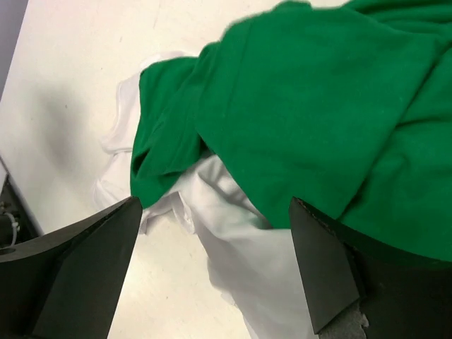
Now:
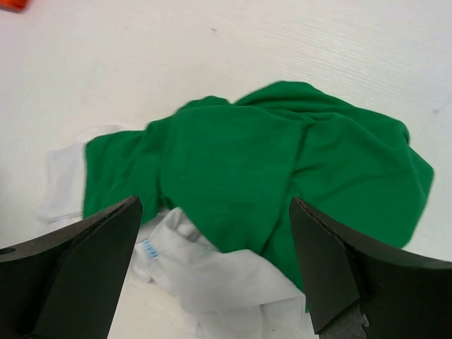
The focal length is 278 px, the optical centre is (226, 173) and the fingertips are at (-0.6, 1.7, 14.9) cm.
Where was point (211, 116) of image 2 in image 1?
[276, 28]
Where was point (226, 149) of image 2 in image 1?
[290, 80]
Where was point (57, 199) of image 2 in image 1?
[118, 131]
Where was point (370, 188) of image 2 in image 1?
out of view
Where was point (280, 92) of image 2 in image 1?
out of view
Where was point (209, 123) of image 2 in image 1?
[270, 40]
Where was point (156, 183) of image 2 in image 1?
[196, 122]
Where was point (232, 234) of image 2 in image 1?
[282, 201]
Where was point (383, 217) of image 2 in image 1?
out of view
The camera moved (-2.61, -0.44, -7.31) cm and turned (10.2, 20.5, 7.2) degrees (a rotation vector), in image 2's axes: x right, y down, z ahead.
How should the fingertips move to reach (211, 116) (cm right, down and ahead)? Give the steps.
Same point in image 1: (276, 28)
Lens distortion: small
With the camera's turn undone = (276, 28) rotated by (-10.2, -20.5, -7.2) degrees = (161, 87)
Shift in x = 161 - 211 = -50 px
Pixels from centre = 161 - 226 = -65 px
Depth = (focal length * move right - pixels from centre * move ahead) / shift = (278 * (-2.61) - (-65) * (-7.31)) / (-50) = (-725.58 - 475.15) / (-50) = -1200.73 / (-50) = 24.0 cm
Right of the camera = (x - centre x) * depth / focal length = (211 - 226) * 24.0 / 278 = -1.3 cm
Down from the camera = (y - centre y) * depth / focal length = (116 - 173) * 24.0 / 278 = -4.9 cm
Offset = (right, down, depth) - fingertips = (-1.3, -4.9, 24.0) - (-0.6, 1.7, 14.9) = (-0.7, -6.6, 9.1) cm
Between the fingers? no
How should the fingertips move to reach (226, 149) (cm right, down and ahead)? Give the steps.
Same point in image 1: (290, 80)
Lens distortion: small
With the camera's turn undone = (290, 80) rotated by (-10.2, -20.5, -7.2) degrees = (180, 133)
Shift in x = 180 - 226 = -46 px
Pixels from centre = 180 - 226 = -46 px
Depth = (focal length * move right - pixels from centre * move ahead) / shift = (278 * (-2.61) - (-46) * (-7.31)) / (-46) = (-725.58 - 336.26) / (-46) = -1061.84 / (-46) = 23.1 cm
Right of the camera = (x - centre x) * depth / focal length = (226 - 226) * 23.1 / 278 = 0.0 cm
Down from the camera = (y - centre y) * depth / focal length = (149 - 173) * 23.1 / 278 = -2.0 cm
Offset = (right, down, depth) - fingertips = (0.0, -2.0, 23.1) - (-0.6, 1.7, 14.9) = (0.6, -3.7, 8.2) cm
Between the fingers? no
